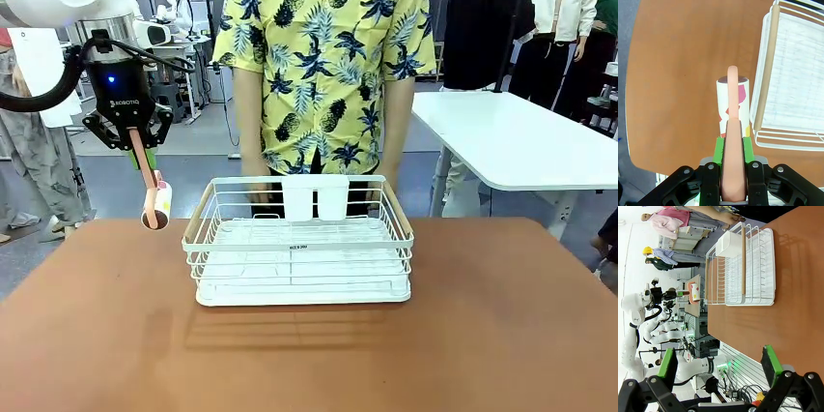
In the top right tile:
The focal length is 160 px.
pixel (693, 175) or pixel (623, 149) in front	pixel (693, 175)
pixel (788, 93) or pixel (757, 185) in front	pixel (757, 185)
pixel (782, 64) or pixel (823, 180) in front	pixel (782, 64)
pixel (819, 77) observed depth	0.383 m
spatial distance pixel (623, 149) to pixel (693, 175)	1.723 m
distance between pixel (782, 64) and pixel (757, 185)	0.365 m
